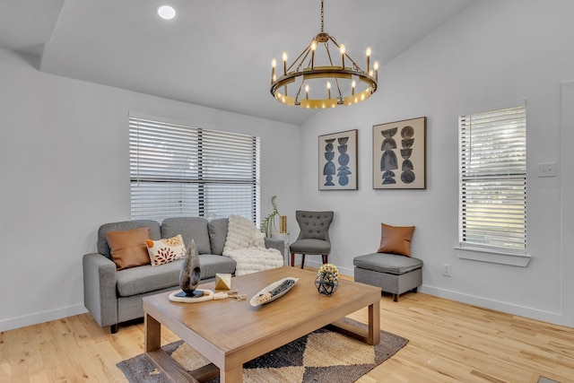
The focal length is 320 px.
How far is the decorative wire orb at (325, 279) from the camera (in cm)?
240.6
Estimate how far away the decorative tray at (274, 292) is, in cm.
233.2
